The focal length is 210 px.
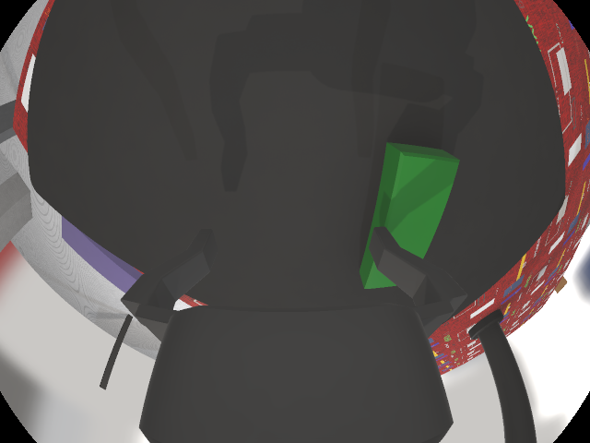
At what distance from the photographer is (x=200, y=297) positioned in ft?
0.600

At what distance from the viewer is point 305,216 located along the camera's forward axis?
0.428ft

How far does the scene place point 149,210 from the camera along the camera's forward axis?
0.126m

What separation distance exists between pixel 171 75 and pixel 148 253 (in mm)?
139

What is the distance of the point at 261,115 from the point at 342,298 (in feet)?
0.533

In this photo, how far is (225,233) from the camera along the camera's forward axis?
0.450 feet

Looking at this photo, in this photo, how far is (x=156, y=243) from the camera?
143 millimetres

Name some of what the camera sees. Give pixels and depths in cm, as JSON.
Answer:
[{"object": "block", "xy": [409, 201], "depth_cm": 10.1}]

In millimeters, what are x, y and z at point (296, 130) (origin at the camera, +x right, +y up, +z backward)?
(1, 46, -100)

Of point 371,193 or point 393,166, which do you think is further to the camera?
point 371,193

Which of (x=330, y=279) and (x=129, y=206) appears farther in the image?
(x=330, y=279)

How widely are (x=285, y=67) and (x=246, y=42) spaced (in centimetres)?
2.3

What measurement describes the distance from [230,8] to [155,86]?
5.6 centimetres

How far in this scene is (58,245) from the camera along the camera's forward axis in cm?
113.0

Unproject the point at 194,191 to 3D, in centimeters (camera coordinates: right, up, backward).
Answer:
(-6.1, 1.8, -11.9)

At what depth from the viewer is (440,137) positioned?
9.8cm

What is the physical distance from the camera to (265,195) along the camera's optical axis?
122 millimetres

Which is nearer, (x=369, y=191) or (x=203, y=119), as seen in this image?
(x=203, y=119)
